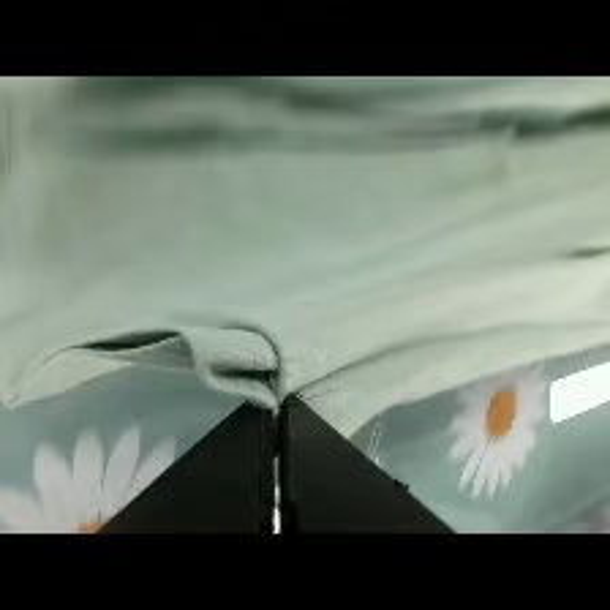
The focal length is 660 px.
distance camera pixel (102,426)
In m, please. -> 0.297m.
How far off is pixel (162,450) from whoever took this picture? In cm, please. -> 31.8cm.
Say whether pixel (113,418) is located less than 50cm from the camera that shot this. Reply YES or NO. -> YES.
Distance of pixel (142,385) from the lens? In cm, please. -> 30.6cm.
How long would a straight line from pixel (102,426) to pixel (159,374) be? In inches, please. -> 1.4in.
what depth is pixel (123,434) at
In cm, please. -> 30.4cm.
